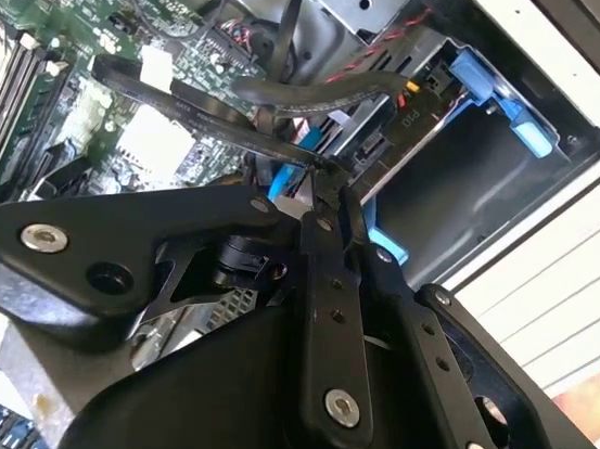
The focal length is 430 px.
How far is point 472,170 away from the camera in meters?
0.22

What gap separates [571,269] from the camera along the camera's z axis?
1.154 feet

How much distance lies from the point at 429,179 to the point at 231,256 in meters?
0.18

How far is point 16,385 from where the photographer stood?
0.07m

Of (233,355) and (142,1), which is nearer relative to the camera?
(233,355)

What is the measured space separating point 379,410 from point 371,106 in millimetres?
133

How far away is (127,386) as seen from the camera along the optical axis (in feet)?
0.20

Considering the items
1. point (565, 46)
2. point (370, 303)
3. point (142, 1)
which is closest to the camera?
point (370, 303)

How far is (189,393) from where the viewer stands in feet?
0.21

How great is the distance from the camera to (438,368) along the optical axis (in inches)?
3.12

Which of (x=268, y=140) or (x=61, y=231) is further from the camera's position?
(x=268, y=140)

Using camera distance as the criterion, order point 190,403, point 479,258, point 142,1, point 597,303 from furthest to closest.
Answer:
point 597,303
point 142,1
point 479,258
point 190,403

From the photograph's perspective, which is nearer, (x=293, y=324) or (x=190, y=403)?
(x=190, y=403)

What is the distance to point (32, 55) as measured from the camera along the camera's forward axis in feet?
0.94

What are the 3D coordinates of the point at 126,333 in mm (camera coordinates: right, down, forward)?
(-28, 18, 70)

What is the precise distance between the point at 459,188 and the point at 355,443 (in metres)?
0.18

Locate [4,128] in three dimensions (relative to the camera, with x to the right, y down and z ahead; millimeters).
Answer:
(-210, -69, 310)

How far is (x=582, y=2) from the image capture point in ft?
0.40

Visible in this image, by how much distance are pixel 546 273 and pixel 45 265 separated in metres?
0.38

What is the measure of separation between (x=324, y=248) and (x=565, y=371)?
0.42 meters

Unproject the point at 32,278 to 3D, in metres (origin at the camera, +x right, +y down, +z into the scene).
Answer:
(-0.039, 0.008, 0.064)

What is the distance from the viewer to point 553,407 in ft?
0.29

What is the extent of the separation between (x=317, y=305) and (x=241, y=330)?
15 mm
